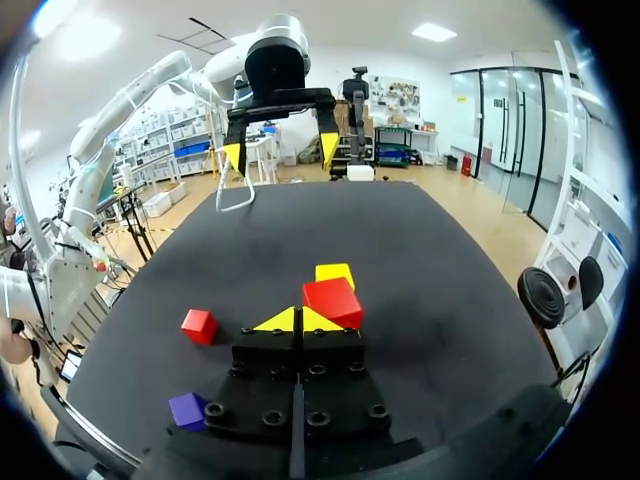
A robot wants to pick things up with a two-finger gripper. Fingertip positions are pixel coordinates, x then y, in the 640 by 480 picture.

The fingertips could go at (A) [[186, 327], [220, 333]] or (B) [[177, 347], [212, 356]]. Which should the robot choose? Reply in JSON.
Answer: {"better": "A", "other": "misses"}

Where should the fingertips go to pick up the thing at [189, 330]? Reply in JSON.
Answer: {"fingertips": [[180, 328], [225, 340]]}

